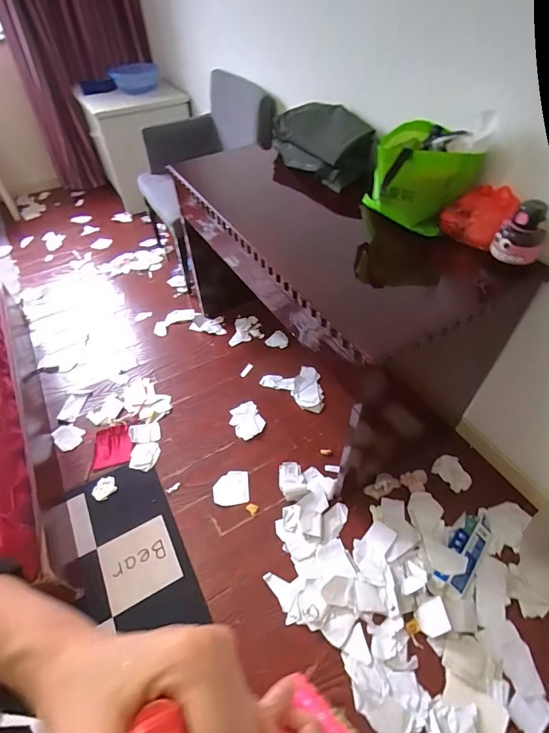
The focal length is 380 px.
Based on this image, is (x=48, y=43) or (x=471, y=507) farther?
(x=48, y=43)

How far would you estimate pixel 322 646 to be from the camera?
40.87 inches

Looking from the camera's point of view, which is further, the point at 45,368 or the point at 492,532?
the point at 45,368

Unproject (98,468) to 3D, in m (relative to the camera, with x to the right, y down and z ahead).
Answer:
(-0.632, 0.366, 1.381)

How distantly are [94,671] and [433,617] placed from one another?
1155mm

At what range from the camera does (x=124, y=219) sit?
2.459 m

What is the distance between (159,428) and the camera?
150.5 centimetres

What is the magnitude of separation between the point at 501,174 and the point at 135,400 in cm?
144.9

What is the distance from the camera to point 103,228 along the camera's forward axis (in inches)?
94.95

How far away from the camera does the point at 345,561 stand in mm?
1161

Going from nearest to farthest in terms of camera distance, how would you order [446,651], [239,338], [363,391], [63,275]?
1. [446,651]
2. [363,391]
3. [239,338]
4. [63,275]

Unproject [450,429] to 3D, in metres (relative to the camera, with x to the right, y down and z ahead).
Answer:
(0.658, 0.235, 1.437)

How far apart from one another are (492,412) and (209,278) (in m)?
1.395

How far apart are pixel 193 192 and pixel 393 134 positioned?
627 millimetres

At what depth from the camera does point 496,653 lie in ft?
3.313

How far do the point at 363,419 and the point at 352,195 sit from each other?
801mm

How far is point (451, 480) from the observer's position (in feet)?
4.336

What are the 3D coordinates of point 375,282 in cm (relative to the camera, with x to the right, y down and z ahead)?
(32.6, -27.2, 123.9)

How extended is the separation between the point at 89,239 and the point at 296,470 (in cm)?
197.0

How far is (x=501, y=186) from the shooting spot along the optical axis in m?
0.991

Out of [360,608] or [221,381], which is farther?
[221,381]

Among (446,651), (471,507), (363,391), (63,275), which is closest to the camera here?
(446,651)

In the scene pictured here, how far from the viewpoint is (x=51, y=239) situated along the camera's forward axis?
2.306 meters
